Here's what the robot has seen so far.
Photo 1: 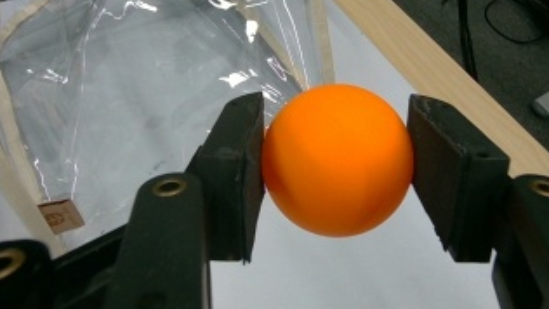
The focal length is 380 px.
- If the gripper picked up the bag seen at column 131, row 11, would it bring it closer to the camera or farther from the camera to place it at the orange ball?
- closer
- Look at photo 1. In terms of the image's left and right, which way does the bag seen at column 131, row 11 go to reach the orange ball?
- right
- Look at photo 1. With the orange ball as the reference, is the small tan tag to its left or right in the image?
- left
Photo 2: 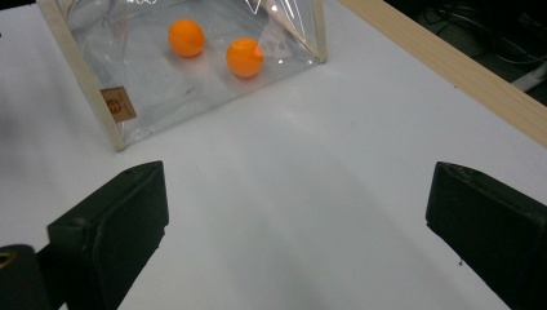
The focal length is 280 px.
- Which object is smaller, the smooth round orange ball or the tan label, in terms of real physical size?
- the tan label
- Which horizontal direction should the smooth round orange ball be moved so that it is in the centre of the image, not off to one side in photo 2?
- right
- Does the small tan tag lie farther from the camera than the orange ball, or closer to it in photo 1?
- farther
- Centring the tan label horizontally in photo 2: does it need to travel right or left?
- right
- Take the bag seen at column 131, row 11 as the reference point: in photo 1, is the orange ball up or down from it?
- down
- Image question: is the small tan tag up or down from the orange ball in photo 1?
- down
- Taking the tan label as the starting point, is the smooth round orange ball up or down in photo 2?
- up
